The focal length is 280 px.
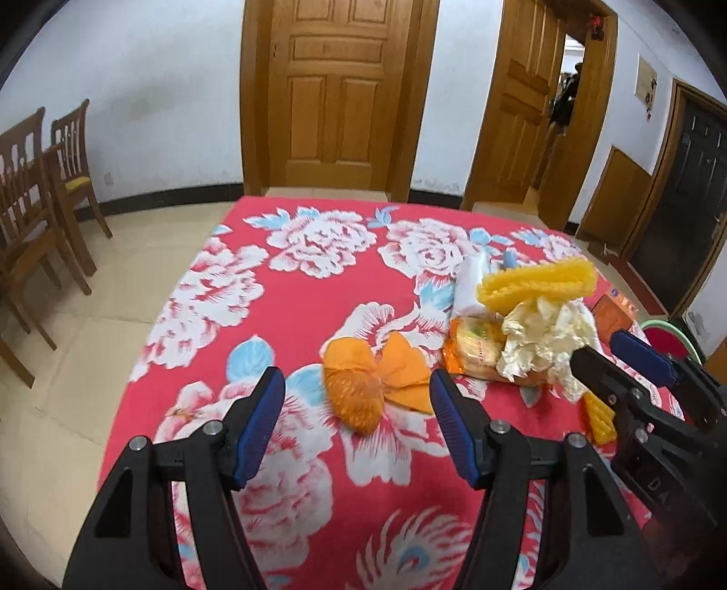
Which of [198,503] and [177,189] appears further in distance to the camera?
[177,189]

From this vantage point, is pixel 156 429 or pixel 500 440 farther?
pixel 156 429

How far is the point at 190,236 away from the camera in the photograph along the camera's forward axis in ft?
4.03

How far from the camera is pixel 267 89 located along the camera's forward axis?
1195 millimetres

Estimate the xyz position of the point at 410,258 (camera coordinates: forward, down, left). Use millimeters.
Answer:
(271, -41, -49)

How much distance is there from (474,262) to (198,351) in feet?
0.74

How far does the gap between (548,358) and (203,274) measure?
0.907ft

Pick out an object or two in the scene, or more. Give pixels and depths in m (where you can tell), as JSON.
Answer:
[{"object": "floor", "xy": [68, 363]}, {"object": "closed panelled wooden door", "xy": [336, 91], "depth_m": 1.263}]

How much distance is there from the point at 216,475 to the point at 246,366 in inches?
4.68

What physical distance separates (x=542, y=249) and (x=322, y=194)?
1.49m

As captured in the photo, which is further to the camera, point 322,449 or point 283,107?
point 283,107

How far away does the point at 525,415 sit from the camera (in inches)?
6.06

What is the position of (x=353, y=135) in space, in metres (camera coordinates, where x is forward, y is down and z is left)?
(1.463, -0.984, 0.042)

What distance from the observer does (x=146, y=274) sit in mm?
1004

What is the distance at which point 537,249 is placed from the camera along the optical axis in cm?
32.9

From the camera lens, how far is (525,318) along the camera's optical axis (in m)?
0.14

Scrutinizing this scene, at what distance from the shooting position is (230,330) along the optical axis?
0.609 ft

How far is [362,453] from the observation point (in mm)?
134
